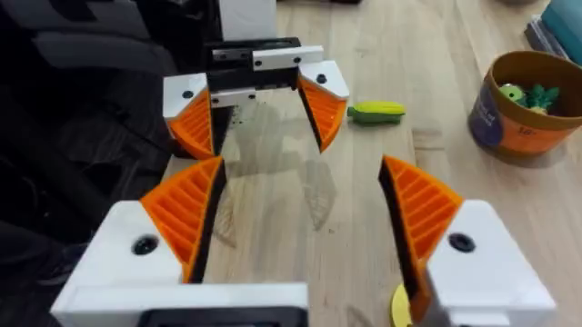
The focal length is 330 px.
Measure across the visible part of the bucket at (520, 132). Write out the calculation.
Physical size: about 15.5 cm
Edge pixels: (525, 51), (525, 156)
Size in pixels = 156 - 51 = 105 px
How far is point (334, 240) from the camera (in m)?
0.415
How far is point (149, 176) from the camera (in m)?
1.511
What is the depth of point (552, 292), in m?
0.375
